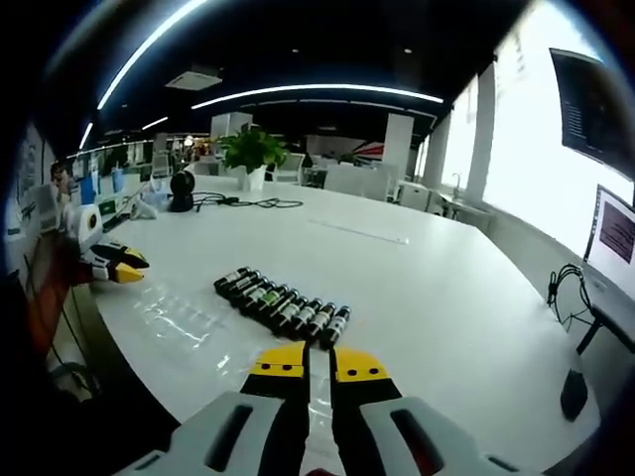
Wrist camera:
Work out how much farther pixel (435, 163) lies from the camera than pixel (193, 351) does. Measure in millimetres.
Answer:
4124 millimeters.
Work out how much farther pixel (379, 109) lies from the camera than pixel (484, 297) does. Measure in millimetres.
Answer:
4156 millimeters.
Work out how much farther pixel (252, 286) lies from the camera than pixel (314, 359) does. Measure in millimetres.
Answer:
80 millimeters.
